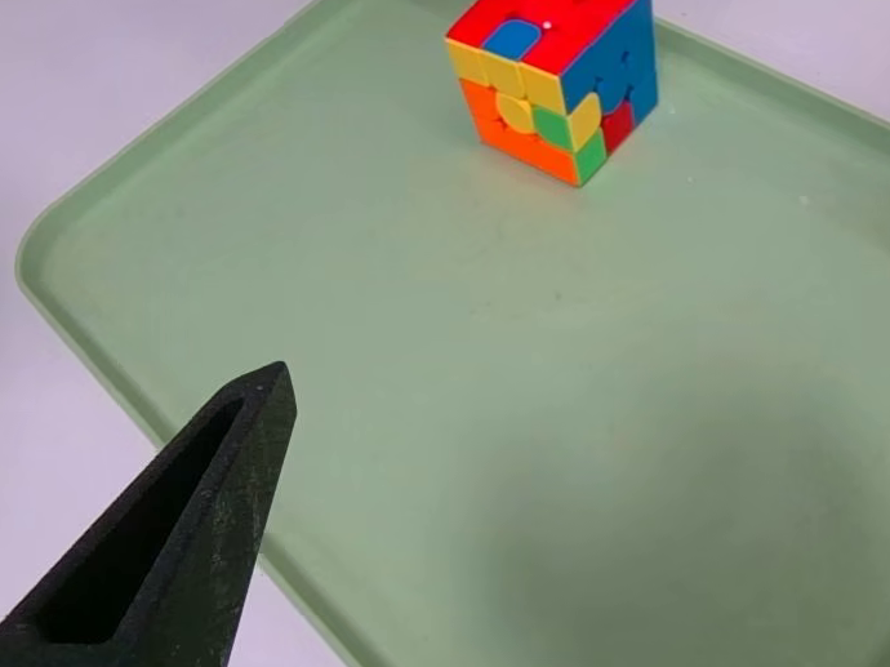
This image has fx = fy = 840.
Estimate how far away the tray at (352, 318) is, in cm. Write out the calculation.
Actual span ≈ 27.3 cm
Edge pixels: (309, 616), (869, 115)
Apparent span = sqrt((869 - 309)^2 + (616 - 115)^2) = 751 px
Distance = focal length * actual span / apparent span = 840 * 27.3 / 751 = 30.5 cm
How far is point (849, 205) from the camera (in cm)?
30.7
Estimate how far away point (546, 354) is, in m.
0.301
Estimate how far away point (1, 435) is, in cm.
33.4
